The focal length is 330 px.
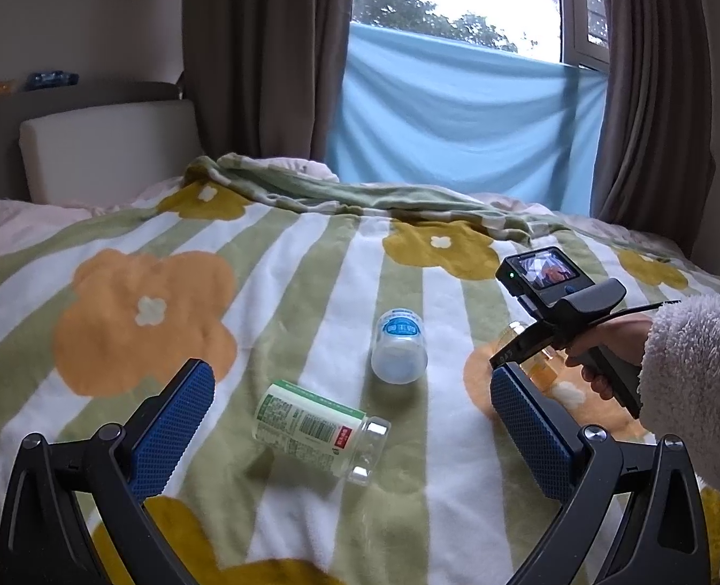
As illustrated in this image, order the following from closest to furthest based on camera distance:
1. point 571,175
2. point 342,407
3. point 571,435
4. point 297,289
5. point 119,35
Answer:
point 571,435 < point 342,407 < point 297,289 < point 119,35 < point 571,175

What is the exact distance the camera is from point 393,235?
26.71 inches

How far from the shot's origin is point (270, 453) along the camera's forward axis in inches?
10.56

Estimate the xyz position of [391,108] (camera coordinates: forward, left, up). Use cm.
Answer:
(106.8, -11.7, 66.9)

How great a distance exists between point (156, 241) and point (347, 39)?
0.904 metres

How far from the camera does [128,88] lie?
0.651 metres

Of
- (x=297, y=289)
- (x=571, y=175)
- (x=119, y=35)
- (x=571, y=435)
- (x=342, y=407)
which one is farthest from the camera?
(x=571, y=175)

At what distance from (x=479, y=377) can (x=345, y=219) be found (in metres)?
0.470

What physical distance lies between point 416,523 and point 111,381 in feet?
1.088

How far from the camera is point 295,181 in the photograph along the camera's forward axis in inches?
30.36

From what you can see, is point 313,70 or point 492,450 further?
point 313,70

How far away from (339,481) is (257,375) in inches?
6.01

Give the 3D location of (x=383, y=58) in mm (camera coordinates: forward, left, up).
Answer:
(972, -88, 839)

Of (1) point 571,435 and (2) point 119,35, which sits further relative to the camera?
(2) point 119,35

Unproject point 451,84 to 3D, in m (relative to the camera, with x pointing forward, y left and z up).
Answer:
(0.996, -0.340, 0.752)

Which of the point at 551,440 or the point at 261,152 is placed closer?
the point at 551,440

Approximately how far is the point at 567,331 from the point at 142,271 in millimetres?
528

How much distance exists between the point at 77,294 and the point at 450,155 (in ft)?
3.926

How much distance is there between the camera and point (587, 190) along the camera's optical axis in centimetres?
107.3

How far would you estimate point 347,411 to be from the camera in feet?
0.852

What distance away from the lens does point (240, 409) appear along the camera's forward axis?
307 millimetres

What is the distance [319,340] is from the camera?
41.3 centimetres

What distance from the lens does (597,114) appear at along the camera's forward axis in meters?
0.921
